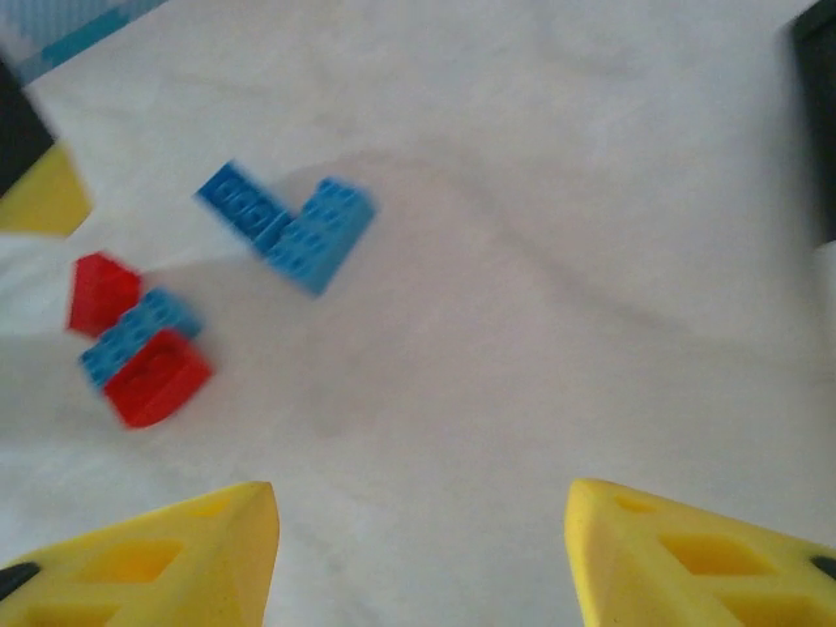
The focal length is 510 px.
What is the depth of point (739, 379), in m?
0.22
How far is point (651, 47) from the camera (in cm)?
29.7
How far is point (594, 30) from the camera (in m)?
0.31
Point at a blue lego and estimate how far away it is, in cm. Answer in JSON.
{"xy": [315, 244], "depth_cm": 28.1}
